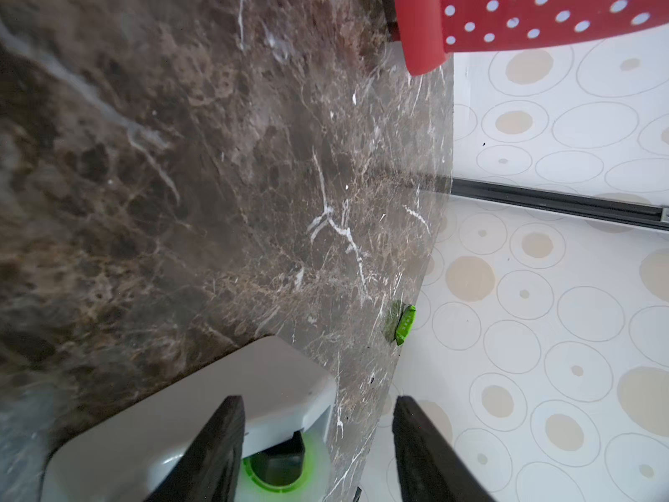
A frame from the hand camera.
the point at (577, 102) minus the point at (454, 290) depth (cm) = -23.7
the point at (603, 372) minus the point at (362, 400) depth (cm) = 13.8
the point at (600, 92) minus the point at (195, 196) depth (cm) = 33.3
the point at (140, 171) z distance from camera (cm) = 8.7
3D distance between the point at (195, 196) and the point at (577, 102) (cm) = 59.7
